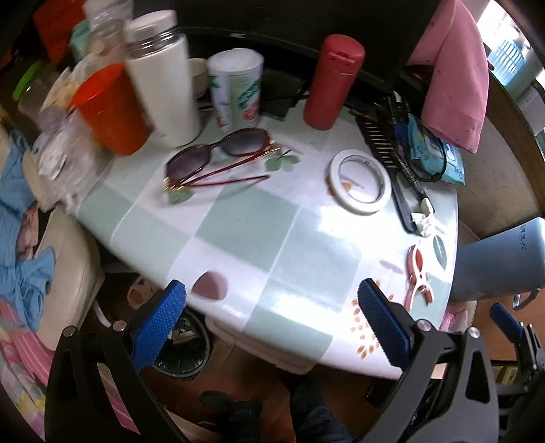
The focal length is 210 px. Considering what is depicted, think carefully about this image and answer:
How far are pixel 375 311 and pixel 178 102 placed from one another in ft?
0.920

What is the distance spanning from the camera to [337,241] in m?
0.261

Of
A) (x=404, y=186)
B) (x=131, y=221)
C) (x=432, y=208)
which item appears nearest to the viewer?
(x=131, y=221)

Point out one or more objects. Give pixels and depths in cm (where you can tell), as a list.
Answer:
- cream chair [65, 259]
- dark trash bin [186, 348]: 64.7 cm

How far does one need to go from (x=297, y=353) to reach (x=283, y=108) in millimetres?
362

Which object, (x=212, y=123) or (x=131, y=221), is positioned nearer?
(x=131, y=221)

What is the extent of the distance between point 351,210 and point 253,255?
146 mm

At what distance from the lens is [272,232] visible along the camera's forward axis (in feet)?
0.844

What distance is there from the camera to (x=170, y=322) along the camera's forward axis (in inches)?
3.42

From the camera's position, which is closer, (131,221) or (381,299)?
(381,299)

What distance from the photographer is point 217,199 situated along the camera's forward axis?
26.4 cm

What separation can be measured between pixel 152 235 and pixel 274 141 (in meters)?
0.218

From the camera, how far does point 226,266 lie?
237mm

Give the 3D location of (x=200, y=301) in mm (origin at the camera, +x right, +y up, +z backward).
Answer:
(-80, -90, -216)

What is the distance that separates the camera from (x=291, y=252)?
0.251m

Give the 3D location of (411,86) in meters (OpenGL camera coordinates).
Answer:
(0.232, 0.226, -0.234)

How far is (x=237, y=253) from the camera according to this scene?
24.4 centimetres

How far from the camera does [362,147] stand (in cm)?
31.9
